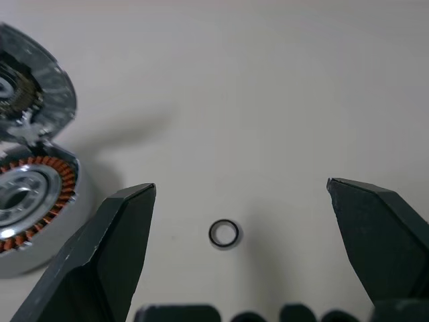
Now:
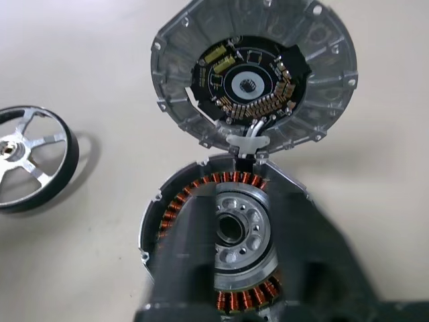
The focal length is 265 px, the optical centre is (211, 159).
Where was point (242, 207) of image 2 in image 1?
[30, 181]
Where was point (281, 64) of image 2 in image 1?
[8, 66]
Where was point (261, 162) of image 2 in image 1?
[48, 145]
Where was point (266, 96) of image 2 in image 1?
[17, 91]
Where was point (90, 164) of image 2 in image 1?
out of view
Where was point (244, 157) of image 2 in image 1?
[34, 145]
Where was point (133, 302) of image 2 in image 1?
out of view
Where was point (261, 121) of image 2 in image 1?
[28, 112]
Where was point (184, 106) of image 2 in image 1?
out of view
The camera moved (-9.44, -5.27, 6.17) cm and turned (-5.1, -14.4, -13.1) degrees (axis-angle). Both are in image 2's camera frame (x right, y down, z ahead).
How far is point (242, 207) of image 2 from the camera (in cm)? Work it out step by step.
Same point in image 1: (30, 181)
Lens distortion: small
Corrected for the turn = (30, 181) rotated by (5.1, 14.4, 13.1) degrees = (116, 127)
Shift in x = 116 - 242 = -126 px
Pixels from centre = 116 - 211 = -95 px
Depth = (focal length * move right - pixels from centre * move ahead) / shift = (265 * (-9.44) - (-95) * 6.17) / (-126) = (-2501.6 - (-586.15)) / (-126) = -1915.45 / (-126) = 15.2 cm
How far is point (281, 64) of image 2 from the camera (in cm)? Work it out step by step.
Same point in image 1: (8, 66)
Lens distortion: small
Corrected for the turn = (8, 66) rotated by (5.1, 14.4, 13.1) degrees = (117, 20)
Shift in x = 117 - 281 = -164 px
Pixels from centre = 117 - 211 = -94 px
Depth = (focal length * move right - pixels from centre * move ahead) / shift = (265 * (-9.44) - (-94) * 6.17) / (-164) = (-2501.6 - (-579.98)) / (-164) = -1921.62 / (-164) = 11.7 cm
